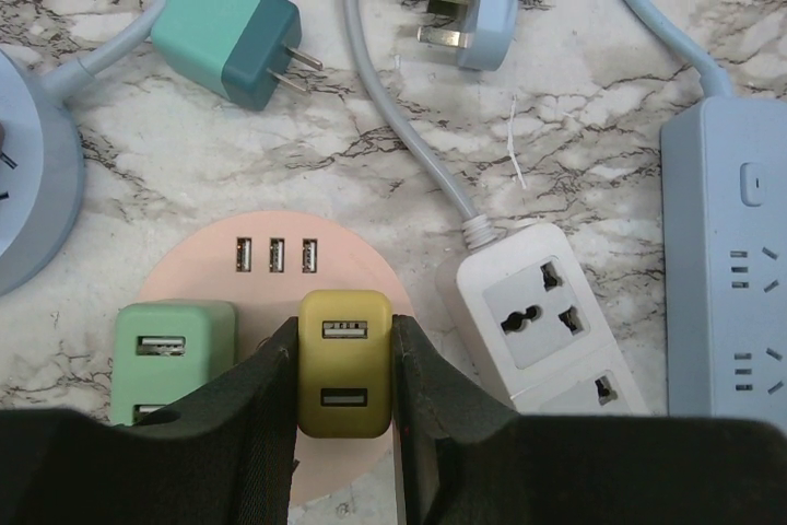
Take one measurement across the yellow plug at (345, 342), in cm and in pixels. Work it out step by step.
Actual size ≈ 3.9 cm
Opposite edges: (345, 290), (345, 438)
Size in the image = 438 − 290 = 148 px
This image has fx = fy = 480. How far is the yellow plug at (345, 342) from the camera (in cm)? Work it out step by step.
Depth = focal length × actual size / size in the image = 480 × 3.9 / 148 = 12.6 cm
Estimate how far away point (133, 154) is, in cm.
19.3
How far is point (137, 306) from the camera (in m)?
0.133
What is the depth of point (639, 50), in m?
0.212
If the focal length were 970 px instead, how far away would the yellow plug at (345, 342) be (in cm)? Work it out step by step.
Depth = focal length × actual size / size in the image = 970 × 3.9 / 148 = 25.6 cm
